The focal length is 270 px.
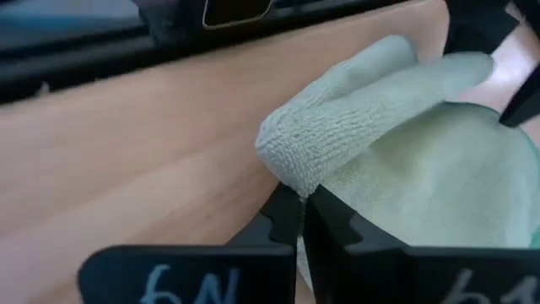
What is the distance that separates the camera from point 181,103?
0.138 metres

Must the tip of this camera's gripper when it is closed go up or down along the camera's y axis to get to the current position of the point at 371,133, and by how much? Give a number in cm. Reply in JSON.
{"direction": "up", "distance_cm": 2.6}

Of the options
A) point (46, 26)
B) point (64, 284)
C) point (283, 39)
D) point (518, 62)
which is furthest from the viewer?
point (518, 62)

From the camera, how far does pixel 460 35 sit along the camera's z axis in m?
0.198

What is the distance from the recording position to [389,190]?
0.479 ft

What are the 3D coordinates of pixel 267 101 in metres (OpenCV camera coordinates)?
(-0.001, -0.029, 0.159)

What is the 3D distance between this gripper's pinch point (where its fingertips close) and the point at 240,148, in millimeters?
47

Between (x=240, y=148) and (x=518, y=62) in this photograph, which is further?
(x=518, y=62)

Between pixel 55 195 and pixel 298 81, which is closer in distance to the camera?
pixel 55 195

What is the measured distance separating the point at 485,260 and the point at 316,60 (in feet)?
0.557

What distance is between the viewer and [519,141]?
182 millimetres

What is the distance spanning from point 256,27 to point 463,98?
20.5 cm

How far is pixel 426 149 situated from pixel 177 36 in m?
0.153

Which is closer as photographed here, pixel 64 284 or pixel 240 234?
pixel 240 234

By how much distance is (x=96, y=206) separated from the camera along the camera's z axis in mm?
109

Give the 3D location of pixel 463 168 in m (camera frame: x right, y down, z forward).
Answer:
(0.120, 0.010, 0.167)

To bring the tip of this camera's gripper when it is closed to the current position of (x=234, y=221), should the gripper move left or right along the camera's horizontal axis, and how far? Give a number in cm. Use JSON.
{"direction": "left", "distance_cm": 2.7}

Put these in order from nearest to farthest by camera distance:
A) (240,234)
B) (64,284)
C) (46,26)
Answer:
(240,234) < (64,284) < (46,26)

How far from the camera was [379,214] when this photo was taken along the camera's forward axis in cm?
14.0

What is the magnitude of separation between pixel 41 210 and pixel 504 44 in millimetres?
450

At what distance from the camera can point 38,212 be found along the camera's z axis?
0.331ft

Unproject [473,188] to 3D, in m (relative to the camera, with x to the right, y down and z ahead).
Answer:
(0.126, 0.023, 0.167)

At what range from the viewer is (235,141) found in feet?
0.467

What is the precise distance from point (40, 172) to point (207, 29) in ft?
0.322

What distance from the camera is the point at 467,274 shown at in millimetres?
34

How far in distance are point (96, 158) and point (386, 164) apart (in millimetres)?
142

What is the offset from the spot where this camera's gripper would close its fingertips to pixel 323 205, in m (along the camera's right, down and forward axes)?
(0.006, -0.002, -0.025)
